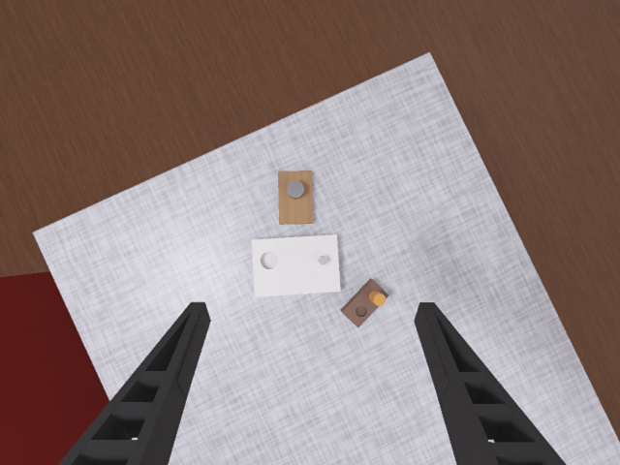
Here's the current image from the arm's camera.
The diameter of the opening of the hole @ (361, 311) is 15 mm.
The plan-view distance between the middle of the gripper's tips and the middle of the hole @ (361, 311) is 103 mm.
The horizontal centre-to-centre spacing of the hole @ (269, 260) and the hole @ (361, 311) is 142 mm.
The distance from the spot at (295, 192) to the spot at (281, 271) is 108 mm.
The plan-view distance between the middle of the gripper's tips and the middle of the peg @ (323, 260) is 26 mm.
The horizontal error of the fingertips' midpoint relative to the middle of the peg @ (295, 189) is 96 mm.
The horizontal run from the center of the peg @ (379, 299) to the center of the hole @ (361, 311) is 27 mm.
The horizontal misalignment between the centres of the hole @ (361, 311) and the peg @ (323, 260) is 86 mm.
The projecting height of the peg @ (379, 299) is 26 mm.
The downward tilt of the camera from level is 87°.
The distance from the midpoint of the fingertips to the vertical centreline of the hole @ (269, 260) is 45 mm.
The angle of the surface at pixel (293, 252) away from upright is 90°.
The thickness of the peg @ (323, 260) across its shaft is 12 mm.
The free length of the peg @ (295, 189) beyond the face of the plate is 16 mm.
